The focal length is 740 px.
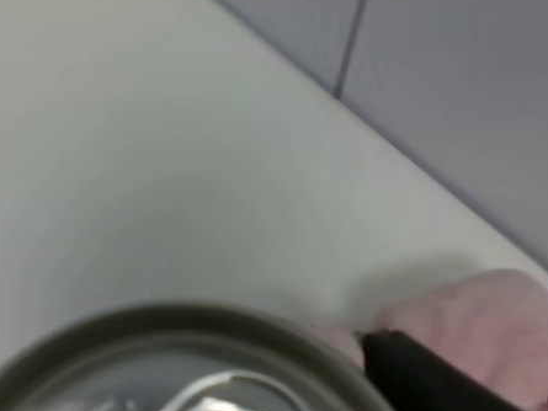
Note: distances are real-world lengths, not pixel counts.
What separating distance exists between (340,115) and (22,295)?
0.221 m

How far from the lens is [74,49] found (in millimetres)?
492

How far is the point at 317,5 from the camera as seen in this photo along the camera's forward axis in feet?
1.410

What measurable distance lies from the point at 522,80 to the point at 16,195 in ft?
0.897

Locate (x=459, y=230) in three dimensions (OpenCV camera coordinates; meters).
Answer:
(0.107, 0.015, 0.436)

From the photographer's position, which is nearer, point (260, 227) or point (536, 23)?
point (536, 23)

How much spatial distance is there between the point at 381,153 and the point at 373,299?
0.323 feet

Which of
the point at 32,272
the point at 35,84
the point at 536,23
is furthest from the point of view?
the point at 35,84

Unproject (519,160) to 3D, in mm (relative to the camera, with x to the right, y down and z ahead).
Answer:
(118, -21, 369)

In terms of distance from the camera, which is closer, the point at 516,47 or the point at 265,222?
the point at 516,47

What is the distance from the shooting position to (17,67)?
1.566 feet

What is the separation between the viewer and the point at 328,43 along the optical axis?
1.463ft

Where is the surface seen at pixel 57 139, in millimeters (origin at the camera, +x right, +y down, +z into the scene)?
(-132, -40, 448)

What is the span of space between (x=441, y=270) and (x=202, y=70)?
0.655 ft

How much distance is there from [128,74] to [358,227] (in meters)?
0.181

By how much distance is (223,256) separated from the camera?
16.26 inches

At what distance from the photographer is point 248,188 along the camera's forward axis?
443 mm

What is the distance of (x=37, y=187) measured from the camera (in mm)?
425

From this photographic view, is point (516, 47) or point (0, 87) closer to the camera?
point (516, 47)

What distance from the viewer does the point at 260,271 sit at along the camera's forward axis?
1.347 ft

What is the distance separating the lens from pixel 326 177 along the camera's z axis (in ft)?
1.484

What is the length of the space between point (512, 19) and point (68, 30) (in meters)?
0.303

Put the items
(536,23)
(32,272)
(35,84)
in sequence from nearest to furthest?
1. (536,23)
2. (32,272)
3. (35,84)
